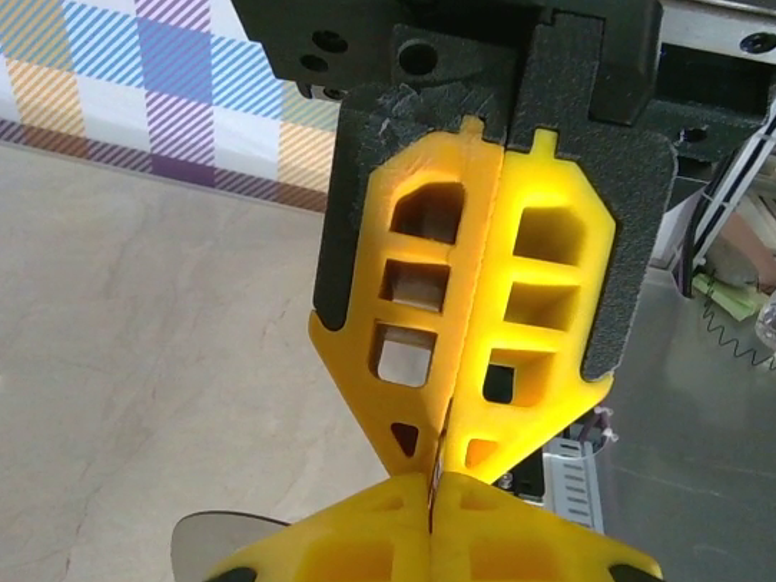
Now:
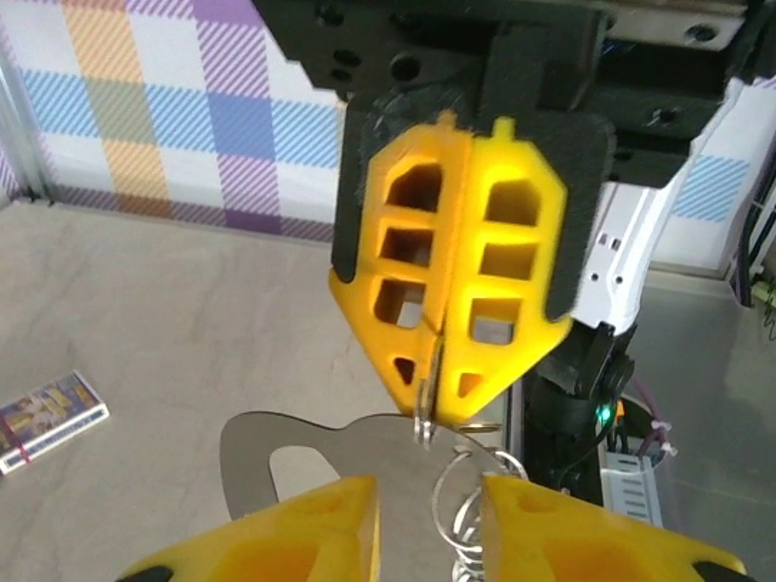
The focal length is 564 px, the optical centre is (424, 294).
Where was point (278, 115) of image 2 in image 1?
[218, 53]
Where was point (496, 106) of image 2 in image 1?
moved
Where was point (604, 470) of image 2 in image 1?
[547, 455]
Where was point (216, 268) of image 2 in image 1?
[138, 217]
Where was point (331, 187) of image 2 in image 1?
[272, 141]
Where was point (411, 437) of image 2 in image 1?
moved
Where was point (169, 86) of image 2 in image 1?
[92, 5]
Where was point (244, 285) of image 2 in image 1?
[168, 238]
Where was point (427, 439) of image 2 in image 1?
moved
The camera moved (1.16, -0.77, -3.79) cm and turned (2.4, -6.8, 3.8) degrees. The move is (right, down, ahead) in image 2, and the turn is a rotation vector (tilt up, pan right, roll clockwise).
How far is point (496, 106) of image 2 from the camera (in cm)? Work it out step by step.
Match in image 1: it moved, so can't triangulate
Depth by eye ≈ 10.5 cm
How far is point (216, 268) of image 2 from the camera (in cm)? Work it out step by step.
Match in image 1: (138, 217)
Lens distortion: small
With the camera's turn undone = (138, 217) rotated by (-2.4, 6.8, -3.8) degrees = (215, 260)
Shift in y = 260 - 268 = -8 px, too small to triangulate
Depth by eye ≈ 71.1 cm
